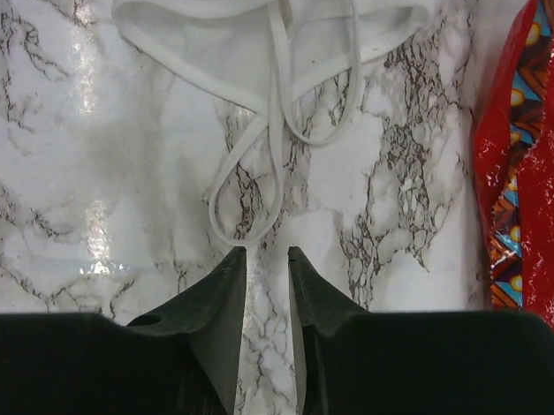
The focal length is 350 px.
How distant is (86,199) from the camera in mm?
176

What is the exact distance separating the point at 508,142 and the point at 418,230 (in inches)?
2.65

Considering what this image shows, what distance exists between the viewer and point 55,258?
0.18 metres

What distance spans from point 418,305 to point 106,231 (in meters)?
0.19

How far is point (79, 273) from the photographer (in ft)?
0.60

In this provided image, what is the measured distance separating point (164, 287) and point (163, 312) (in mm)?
117

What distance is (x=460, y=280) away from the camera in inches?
8.73

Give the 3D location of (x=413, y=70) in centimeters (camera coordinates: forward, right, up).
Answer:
(18.9, 7.5, 7.6)

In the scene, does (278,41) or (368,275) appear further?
(368,275)

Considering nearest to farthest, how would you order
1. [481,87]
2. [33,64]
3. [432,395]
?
[432,395] < [33,64] < [481,87]

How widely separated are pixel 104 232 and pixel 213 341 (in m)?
0.13

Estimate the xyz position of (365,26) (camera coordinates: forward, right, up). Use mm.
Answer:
(179, 46, 95)

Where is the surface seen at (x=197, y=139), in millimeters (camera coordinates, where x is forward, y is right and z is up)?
(179, -41, 35)

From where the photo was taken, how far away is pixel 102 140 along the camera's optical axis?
0.17 metres

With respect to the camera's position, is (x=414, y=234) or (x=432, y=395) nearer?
(x=432, y=395)

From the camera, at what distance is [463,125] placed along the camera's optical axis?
0.20 meters

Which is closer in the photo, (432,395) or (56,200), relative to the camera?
(432,395)

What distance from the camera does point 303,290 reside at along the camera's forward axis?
0.10 m

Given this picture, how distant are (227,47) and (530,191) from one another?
0.565 feet

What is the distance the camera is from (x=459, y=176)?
8.13 inches

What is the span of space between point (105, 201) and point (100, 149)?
0.087 ft

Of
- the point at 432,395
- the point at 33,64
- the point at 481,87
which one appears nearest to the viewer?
the point at 432,395

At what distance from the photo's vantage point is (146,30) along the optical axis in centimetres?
16.5
